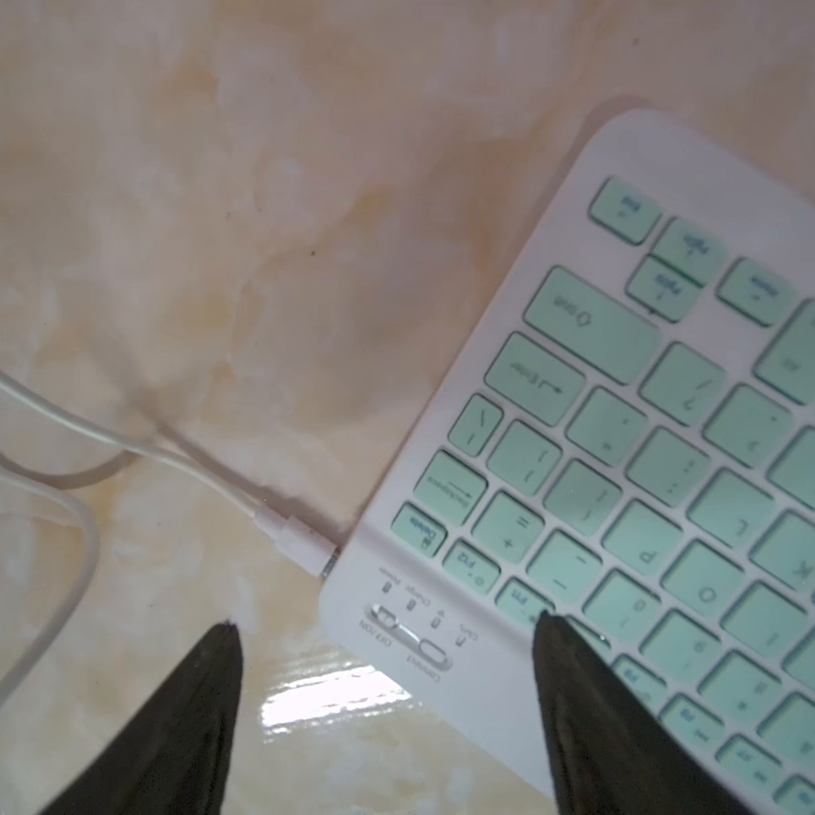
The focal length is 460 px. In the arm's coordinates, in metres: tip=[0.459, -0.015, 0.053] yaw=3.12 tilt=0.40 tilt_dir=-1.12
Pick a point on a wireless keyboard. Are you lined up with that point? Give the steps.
Wireless keyboard: pixel (737, 494)
Spot straight below the gripper: (412, 565)
Offset right in the image ≈ 0.081 m
Offset up in the image ≈ 0.026 m
Image right, in the arm's axes = (cos(yaw), sin(yaw)) = (cos(3.12), sin(3.12)) = (-1.000, 0.022)
Image up, in the arm's axes = (-sin(yaw), cos(yaw)) = (-0.022, -1.000)
Move = offset right × image right + offset up × image up = 0.081 × (-1.000, 0.022) + 0.026 × (-0.022, -1.000) = (-0.082, -0.024) m
Target = tip + move = (0.459, -0.015) + (-0.082, -0.024) = (0.377, -0.039) m
Distance to move = √((-0.082)² + (-0.024)²) = 0.085 m
Lined up (within 0.02 m)? 0.085 ≥ 0.02, so no
